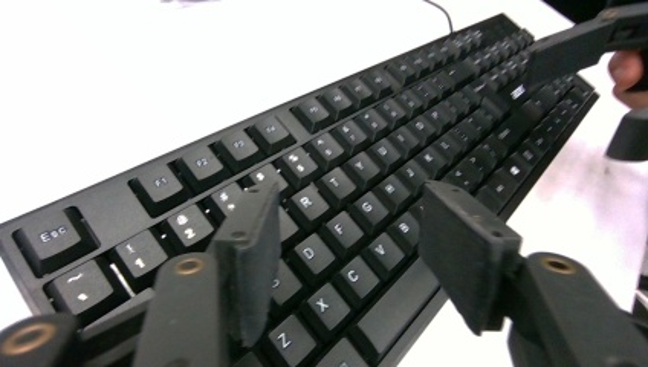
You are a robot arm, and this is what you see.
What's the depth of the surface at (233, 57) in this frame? ~21.6 cm
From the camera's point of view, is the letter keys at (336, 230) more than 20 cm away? no
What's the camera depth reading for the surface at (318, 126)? ~17.6 cm
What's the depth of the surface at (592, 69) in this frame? ~38.8 cm
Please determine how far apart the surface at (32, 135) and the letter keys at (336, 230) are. ~14.4 cm
